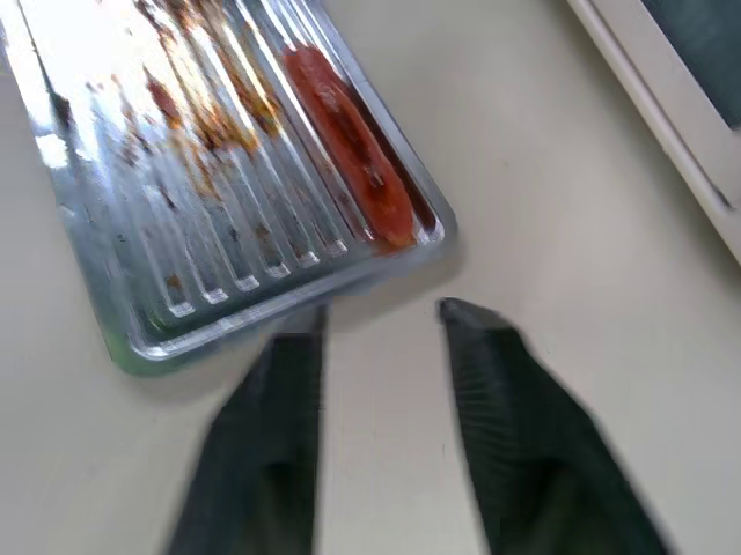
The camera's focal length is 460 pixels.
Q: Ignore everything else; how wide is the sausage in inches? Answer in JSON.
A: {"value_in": 0.8}
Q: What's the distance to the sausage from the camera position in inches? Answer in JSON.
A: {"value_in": 8.0}
